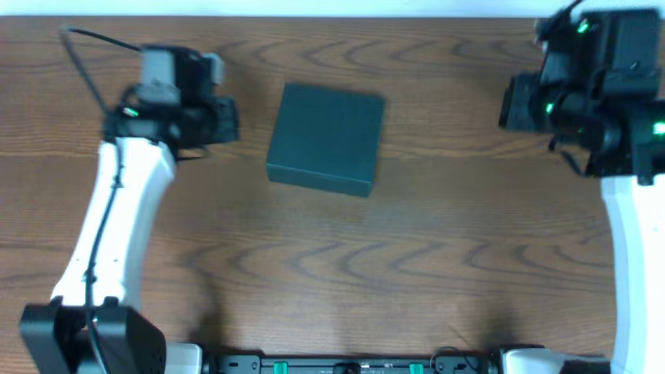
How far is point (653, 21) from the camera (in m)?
0.403
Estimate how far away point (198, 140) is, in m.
0.651
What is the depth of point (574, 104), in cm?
46.8
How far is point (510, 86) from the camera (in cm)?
54.0
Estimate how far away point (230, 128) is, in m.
0.684
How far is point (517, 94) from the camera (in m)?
0.536
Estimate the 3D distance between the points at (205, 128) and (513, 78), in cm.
39.6
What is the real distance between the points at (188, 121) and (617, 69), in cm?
44.6
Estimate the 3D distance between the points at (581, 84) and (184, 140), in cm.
43.9
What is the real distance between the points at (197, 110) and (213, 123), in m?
0.034
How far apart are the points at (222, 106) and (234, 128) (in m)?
0.035
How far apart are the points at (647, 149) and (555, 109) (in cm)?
13.4
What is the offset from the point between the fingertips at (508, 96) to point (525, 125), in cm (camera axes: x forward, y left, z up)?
-9.0, 1.4, -5.1
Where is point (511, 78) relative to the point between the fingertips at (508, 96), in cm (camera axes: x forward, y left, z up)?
-10.0, 3.4, 0.1
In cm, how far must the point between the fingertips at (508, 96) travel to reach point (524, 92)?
10.6
